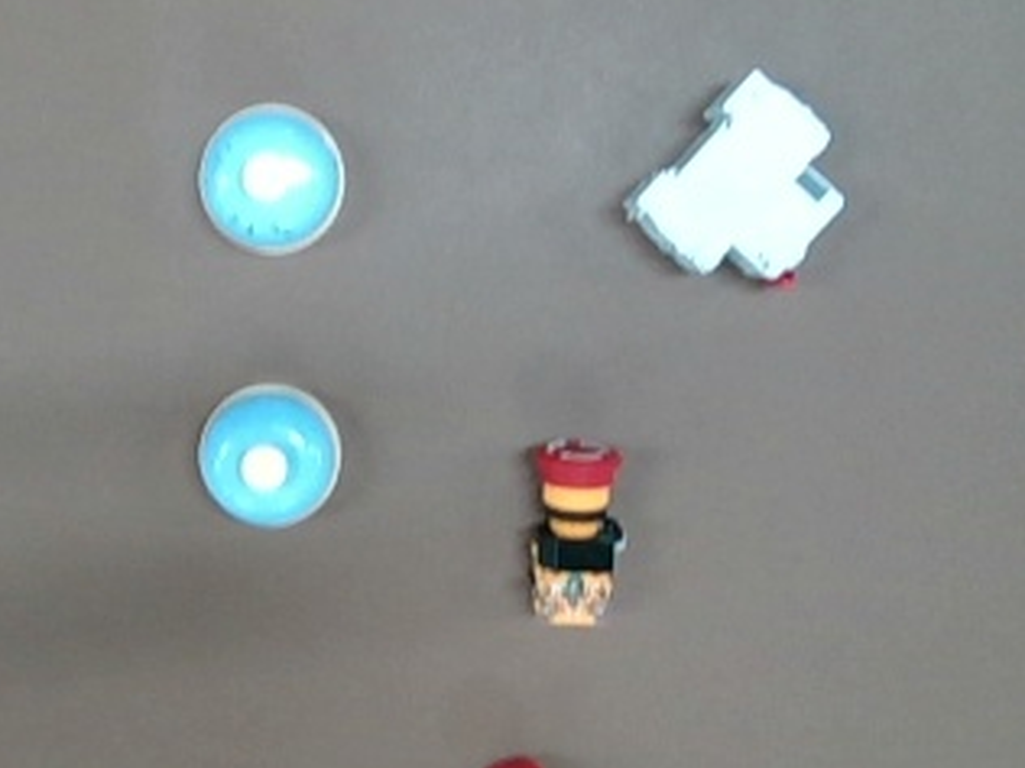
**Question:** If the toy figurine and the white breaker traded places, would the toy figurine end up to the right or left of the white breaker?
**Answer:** Right.

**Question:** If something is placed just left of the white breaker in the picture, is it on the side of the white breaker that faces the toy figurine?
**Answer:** Yes.

